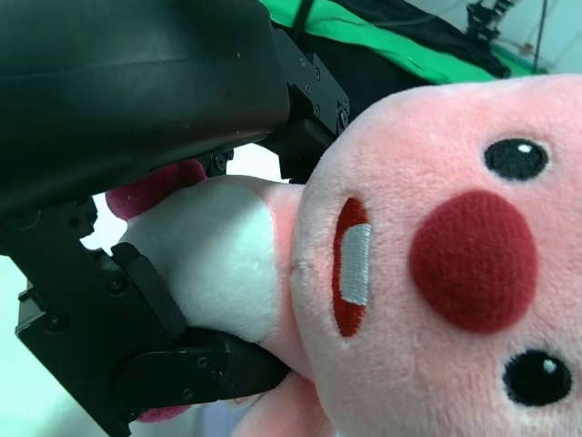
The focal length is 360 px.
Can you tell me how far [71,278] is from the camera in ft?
0.244

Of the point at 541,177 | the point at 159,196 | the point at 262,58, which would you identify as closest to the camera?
the point at 541,177

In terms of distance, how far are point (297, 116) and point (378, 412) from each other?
0.087 metres

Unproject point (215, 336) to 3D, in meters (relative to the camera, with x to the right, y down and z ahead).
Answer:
(-0.020, 0.030, 0.092)

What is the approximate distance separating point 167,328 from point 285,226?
3.7 cm

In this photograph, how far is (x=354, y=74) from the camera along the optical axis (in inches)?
26.72

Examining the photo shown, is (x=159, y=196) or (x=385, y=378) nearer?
(x=385, y=378)

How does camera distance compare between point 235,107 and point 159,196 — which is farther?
point 159,196

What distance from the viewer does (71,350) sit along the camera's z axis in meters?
0.078

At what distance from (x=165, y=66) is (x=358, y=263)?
0.052m

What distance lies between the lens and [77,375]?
0.262 ft

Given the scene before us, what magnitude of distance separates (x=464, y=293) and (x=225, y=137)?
0.180 feet

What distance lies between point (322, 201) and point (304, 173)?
57 mm

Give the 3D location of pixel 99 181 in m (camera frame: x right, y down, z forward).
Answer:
(-0.034, -0.006, 0.062)

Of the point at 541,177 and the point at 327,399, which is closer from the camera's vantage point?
the point at 541,177

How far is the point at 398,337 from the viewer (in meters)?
0.068

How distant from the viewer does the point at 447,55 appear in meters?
0.808

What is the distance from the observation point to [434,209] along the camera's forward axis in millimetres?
68

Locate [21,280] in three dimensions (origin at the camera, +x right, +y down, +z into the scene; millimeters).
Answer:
(-180, 41, 234)

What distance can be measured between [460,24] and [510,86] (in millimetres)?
1186

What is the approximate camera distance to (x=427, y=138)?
0.071 m

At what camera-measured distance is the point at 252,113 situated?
80 mm

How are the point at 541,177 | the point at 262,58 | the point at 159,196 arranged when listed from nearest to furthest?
1. the point at 541,177
2. the point at 262,58
3. the point at 159,196
